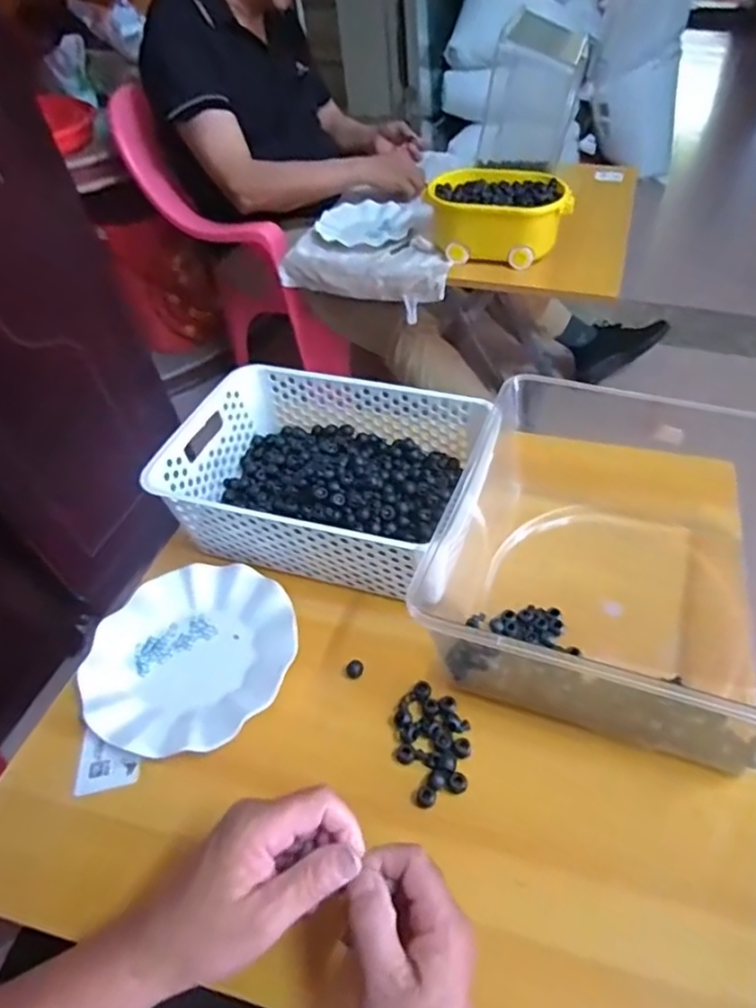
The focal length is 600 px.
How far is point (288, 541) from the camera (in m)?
0.583
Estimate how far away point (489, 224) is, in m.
1.024
